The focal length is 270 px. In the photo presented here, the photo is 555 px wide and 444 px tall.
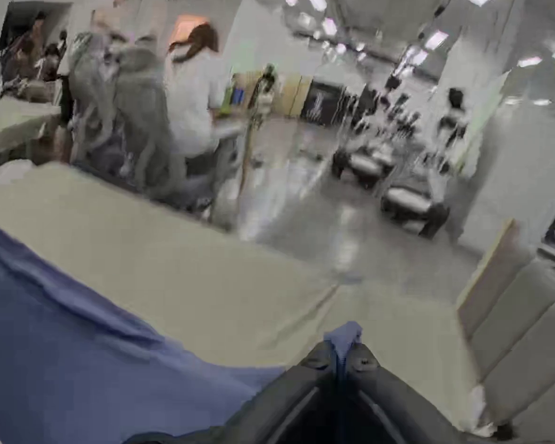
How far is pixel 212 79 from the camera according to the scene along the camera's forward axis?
4.134 ft

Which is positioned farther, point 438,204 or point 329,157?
point 329,157

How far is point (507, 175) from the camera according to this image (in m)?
1.928

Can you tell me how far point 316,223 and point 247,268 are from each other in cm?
155.7

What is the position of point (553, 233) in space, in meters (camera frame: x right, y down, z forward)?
(3.957, 0.137, 2.454)

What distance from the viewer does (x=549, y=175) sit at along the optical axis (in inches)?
65.67

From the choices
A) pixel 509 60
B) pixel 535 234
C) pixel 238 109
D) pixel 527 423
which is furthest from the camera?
pixel 509 60

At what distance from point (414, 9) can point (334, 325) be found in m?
7.238

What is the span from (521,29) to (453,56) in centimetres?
199.1

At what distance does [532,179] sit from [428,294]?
1723 millimetres

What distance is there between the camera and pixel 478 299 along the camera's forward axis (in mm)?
645

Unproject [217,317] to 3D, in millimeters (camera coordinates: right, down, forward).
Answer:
(-152, 226, 628)

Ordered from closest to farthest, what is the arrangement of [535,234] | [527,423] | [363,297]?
[527,423] < [363,297] < [535,234]

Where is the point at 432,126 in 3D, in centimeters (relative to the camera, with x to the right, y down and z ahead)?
(146.2, -96.6, 220.9)

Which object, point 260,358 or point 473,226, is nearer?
point 260,358

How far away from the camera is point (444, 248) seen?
7.787ft

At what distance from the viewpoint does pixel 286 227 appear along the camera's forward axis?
7.041ft

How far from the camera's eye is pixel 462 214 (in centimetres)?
245.9

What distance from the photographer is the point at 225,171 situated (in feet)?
4.649

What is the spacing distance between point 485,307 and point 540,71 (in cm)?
686.6

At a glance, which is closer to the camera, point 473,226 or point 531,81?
point 473,226

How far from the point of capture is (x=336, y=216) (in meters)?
2.508

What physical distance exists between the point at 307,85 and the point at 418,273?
574.3cm
